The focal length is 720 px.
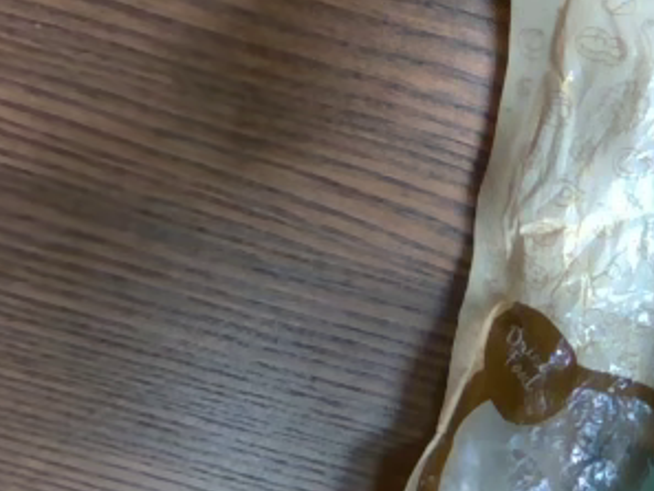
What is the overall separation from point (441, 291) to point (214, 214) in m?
0.051

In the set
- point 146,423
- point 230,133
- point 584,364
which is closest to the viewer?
point 584,364

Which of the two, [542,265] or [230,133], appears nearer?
[542,265]

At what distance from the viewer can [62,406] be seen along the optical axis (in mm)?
174

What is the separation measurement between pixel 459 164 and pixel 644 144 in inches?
1.57

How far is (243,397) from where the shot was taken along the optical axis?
167 mm

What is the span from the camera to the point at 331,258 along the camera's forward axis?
155 millimetres

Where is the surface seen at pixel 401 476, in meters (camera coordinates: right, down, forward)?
(0.018, 0.056, 0.168)

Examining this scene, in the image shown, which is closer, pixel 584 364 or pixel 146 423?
pixel 584 364

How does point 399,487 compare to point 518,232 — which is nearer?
point 518,232

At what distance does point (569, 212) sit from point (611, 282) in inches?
0.56

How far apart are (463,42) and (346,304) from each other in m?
0.060

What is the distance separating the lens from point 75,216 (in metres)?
0.160

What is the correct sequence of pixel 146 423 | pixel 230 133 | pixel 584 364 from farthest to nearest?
pixel 146 423 → pixel 230 133 → pixel 584 364

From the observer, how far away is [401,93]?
0.144 meters

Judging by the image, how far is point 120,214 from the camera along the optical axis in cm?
15.8

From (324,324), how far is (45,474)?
8.3 cm

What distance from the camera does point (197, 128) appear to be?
0.151 meters

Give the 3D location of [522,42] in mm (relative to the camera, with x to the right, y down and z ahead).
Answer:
(36, -37, 131)

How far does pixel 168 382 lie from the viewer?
0.553 ft

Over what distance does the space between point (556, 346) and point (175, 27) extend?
3.76 inches

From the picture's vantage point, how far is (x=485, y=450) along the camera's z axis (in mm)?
138

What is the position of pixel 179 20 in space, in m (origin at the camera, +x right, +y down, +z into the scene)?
(-0.028, -0.044, 0.145)
